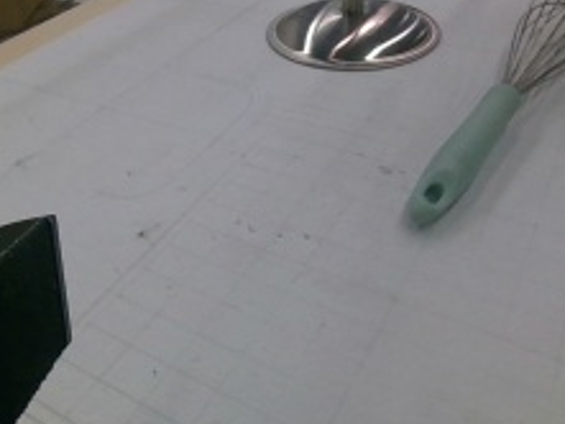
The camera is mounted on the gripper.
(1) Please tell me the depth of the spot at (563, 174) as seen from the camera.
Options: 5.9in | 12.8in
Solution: 12.8in
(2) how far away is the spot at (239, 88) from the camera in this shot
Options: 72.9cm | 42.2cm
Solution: 42.2cm
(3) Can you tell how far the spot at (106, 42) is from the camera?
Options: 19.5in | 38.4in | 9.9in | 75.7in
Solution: 19.5in
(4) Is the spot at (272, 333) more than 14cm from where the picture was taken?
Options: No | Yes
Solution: Yes
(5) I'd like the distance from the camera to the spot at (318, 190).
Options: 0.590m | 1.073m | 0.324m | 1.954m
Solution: 0.324m
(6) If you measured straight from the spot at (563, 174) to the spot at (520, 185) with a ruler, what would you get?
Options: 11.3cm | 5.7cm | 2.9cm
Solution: 2.9cm
